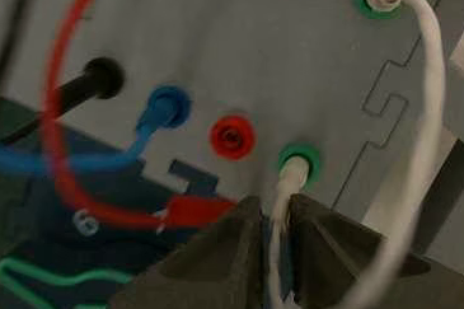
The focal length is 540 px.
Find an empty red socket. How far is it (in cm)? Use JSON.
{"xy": [230, 137], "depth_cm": 16.3}
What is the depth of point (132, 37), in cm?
16.2
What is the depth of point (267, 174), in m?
0.167
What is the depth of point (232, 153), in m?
0.162
